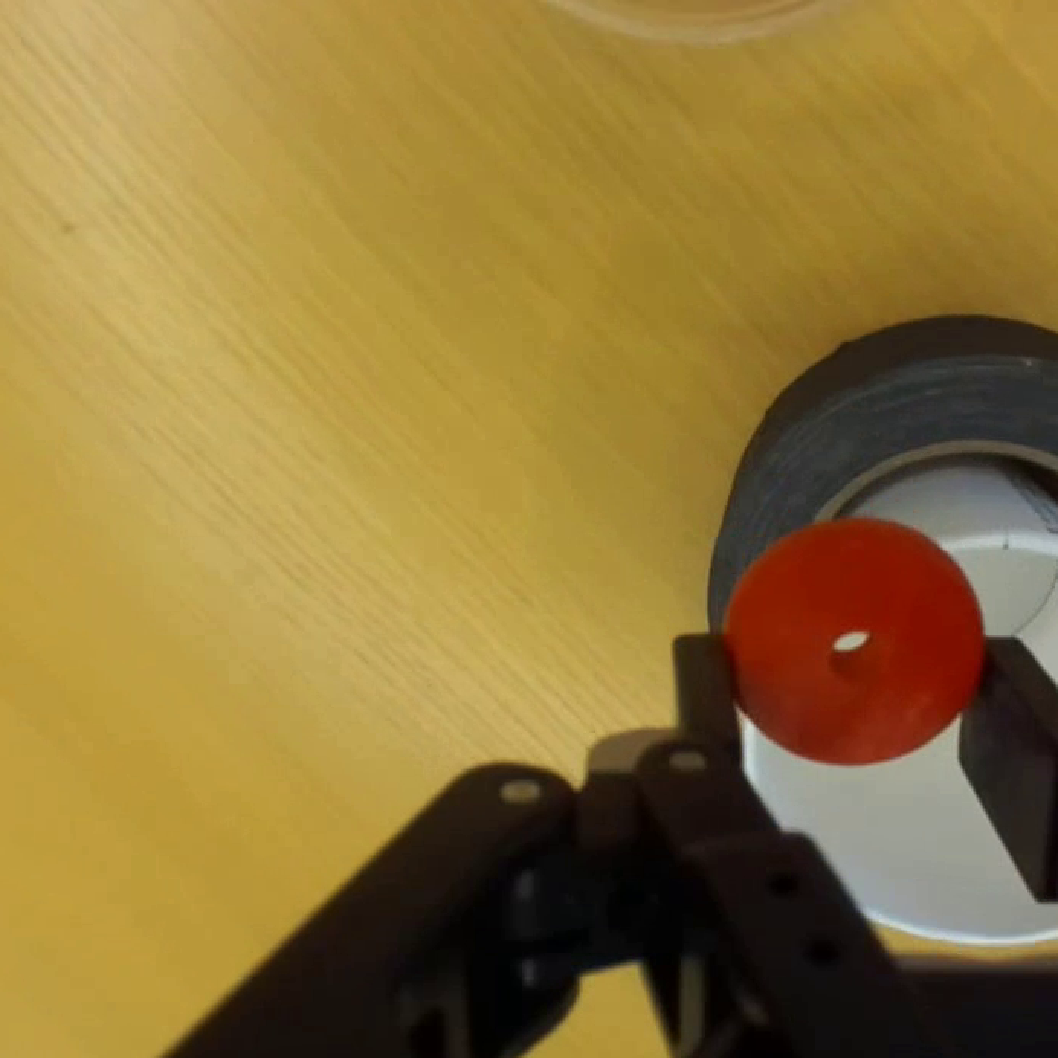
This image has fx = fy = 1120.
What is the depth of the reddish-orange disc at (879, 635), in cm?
15.2
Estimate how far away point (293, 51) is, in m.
0.286
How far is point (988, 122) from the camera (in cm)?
26.6
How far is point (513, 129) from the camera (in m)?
0.284
